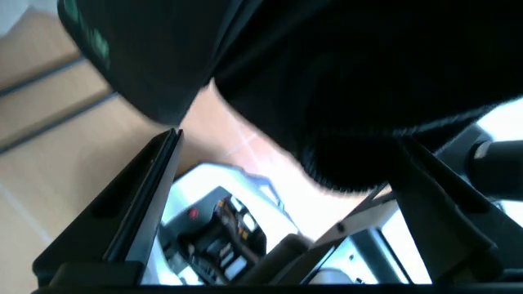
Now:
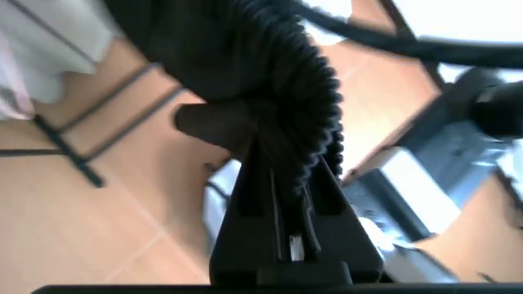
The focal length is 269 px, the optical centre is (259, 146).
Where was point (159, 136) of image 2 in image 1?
[82, 145]
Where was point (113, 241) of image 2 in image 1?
out of view
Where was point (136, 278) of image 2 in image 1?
out of view
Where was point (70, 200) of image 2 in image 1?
out of view
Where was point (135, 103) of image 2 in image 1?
[53, 101]
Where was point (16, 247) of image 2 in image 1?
out of view
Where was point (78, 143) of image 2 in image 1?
out of view
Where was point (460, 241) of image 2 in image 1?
hidden
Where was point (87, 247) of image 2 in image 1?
out of view
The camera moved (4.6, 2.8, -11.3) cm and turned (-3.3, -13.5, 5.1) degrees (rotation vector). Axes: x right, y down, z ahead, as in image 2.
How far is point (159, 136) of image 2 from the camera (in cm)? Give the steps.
Match in image 1: (82, 145)
Lens distortion: small
Without the rotation = (82, 145) rotated by (3.3, 13.5, -5.1) degrees = (162, 142)
Parallax in y = 142 - 136 = 6 px, too small to triangulate
Estimated depth: about 122.6 cm
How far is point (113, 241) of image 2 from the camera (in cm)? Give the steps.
Match in image 1: out of view, so can't triangulate
Estimated depth: about 117.5 cm
